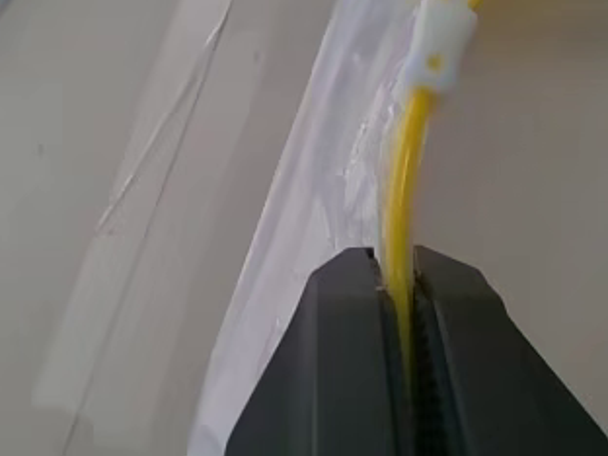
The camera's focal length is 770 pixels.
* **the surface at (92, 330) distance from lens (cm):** 25.6
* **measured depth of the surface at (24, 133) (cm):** 34.5
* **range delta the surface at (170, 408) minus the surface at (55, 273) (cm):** -6.3
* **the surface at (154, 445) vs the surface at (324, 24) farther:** surface at (324, 24)
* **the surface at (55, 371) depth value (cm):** 25.9
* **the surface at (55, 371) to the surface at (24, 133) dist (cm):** 13.1
